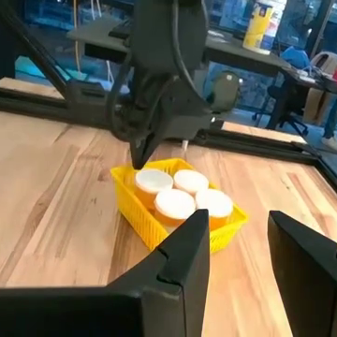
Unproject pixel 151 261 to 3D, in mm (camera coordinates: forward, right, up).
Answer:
(69, -3, -21)

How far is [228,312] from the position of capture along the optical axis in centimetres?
30.2

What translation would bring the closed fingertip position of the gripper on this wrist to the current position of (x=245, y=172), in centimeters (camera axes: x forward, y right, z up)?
(47.0, 12.4, 1.2)

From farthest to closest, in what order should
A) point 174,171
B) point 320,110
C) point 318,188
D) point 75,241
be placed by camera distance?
point 320,110 → point 318,188 → point 174,171 → point 75,241

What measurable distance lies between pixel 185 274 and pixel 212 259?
318 millimetres

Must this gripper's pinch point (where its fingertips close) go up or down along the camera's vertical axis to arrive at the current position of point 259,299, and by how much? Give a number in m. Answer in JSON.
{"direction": "down", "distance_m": 0.126}

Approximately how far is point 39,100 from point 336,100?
315.9 centimetres

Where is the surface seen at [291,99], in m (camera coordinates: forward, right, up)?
(3.075, 1.315, 0.738)

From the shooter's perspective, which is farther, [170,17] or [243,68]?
[243,68]

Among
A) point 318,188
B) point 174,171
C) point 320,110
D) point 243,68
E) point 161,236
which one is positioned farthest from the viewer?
point 320,110

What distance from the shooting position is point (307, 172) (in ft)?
2.052

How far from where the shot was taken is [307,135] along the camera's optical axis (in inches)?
131.79

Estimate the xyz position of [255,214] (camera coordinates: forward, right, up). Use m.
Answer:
(0.458, 0.136, -0.072)

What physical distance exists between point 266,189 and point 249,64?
68.7 centimetres

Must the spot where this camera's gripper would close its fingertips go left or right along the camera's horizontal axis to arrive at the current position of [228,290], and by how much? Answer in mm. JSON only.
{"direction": "right", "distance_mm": 38}

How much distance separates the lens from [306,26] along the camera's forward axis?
309.2 centimetres

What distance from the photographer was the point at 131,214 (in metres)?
0.370

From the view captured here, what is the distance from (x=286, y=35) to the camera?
3.141 metres

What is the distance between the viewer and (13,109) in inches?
23.78

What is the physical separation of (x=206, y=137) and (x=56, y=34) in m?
3.103

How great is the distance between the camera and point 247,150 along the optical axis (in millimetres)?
645

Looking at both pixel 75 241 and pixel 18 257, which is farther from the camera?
pixel 75 241

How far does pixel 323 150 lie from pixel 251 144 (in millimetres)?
2928

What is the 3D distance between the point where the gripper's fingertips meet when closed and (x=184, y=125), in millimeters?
233

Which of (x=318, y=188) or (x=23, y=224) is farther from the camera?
(x=318, y=188)

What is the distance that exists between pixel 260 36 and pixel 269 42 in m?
0.047

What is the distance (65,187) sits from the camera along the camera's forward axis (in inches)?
17.28
